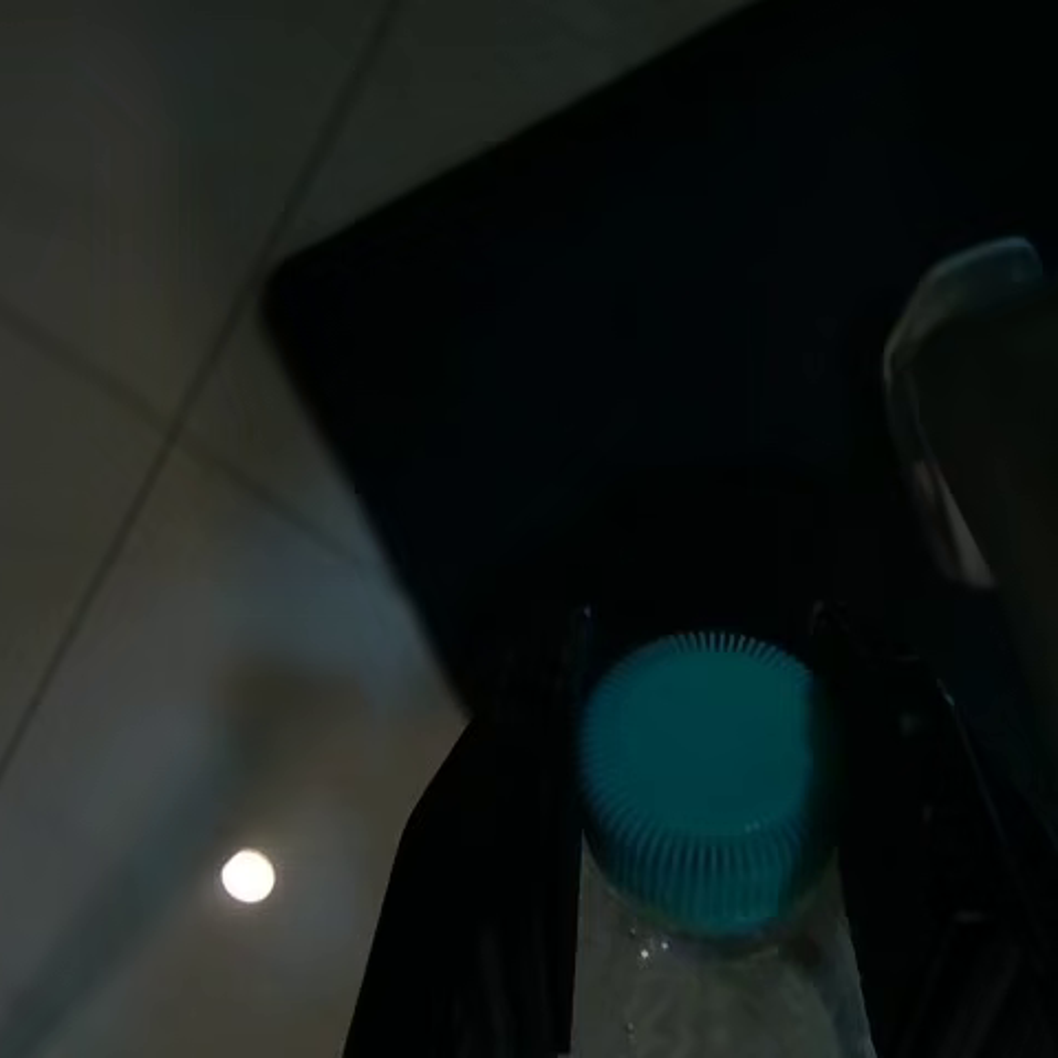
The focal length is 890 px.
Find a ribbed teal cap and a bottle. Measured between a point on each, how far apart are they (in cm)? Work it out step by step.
Ribbed teal cap: pixel (704, 732), depth ≈ 9.1 cm
Bottle: pixel (713, 926), depth ≈ 8.5 cm
Difference in the image plane ≈ 1.8 cm
Depth difference = 9.1 − 8.5 = 0.6 cm
Total distance = √(difference in the image plane² + depth difference²) = √(1.8² + 0.6²) = 1.9 cm
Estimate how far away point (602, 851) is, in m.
0.088
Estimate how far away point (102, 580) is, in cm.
66.8
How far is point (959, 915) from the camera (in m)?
0.064
